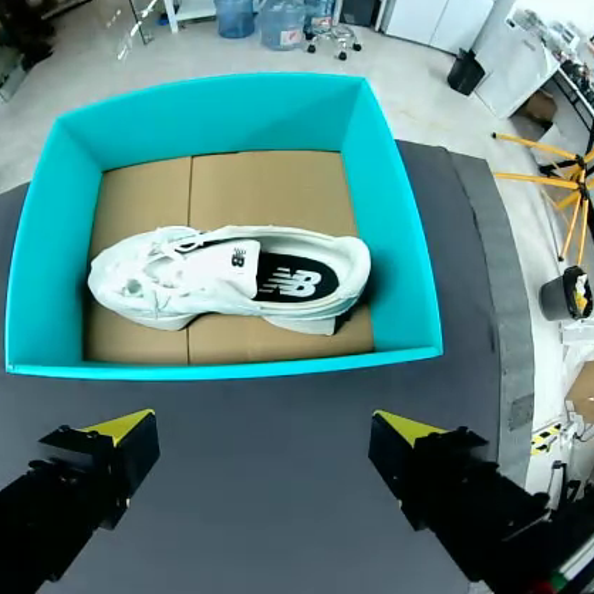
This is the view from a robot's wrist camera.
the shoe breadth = 75 mm
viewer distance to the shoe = 239 mm
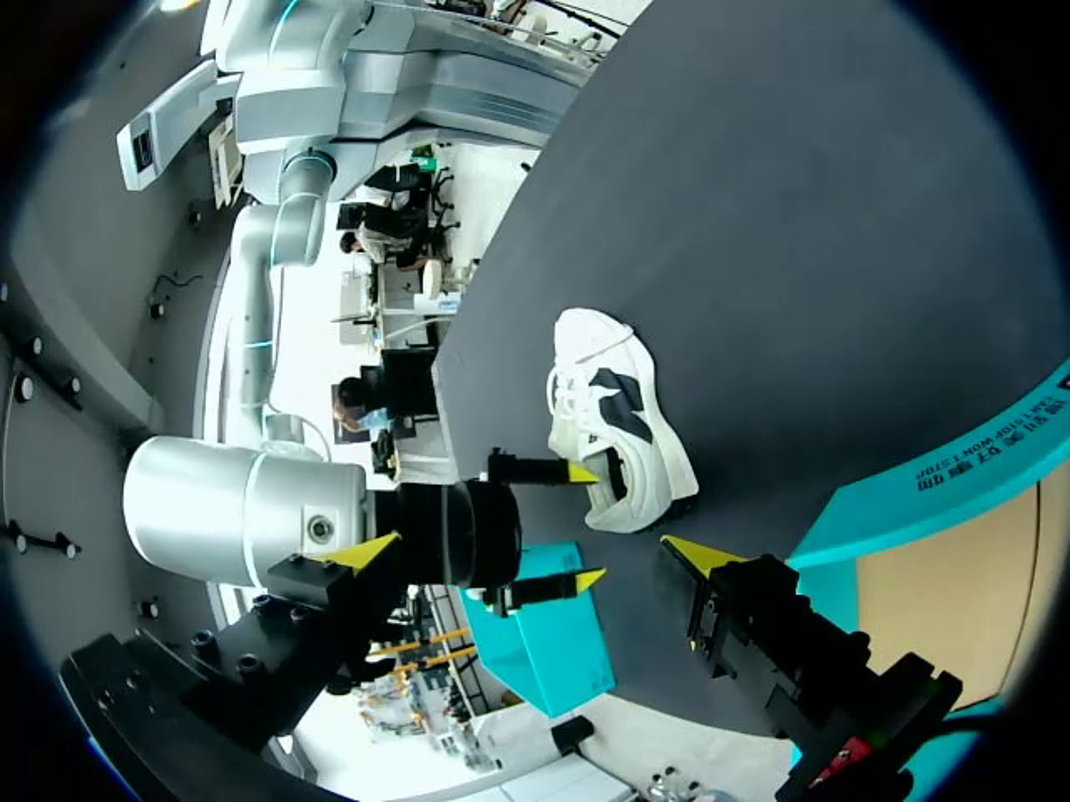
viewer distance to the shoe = 349 mm
